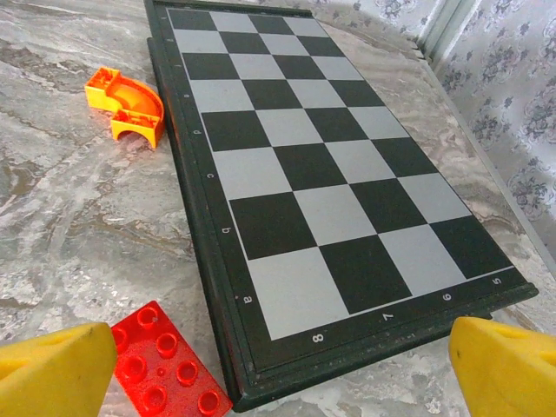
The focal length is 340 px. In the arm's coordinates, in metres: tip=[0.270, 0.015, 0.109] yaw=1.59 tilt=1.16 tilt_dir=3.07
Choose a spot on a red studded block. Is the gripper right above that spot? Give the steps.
Red studded block: at (166, 369)
Spot straight below the gripper: (255, 386)
Gap right in the picture ≈ -0.038 m
Gap up in the picture ≈ 0.010 m
Picture right, in the arm's axes = (cos(yaw), sin(yaw)) = (cos(1.59), sin(1.59)) = (-0.019, 1.000)
Picture up, in the arm's axes = (-sin(yaw), cos(yaw)) = (-1.000, -0.019)
Move = gap right × picture right + gap up × picture up = -0.038 × (-0.019, 1.000) + 0.010 × (-1.000, -0.019) = (-0.009, -0.038) m
Goal = tip + move = (0.270, 0.015) + (-0.009, -0.038) = (0.261, -0.023) m
Length of the move = √((-0.009)² + (-0.038)²) = 0.039 m
Lined up (within 0.02 m)? 0.039 ≥ 0.02, so no
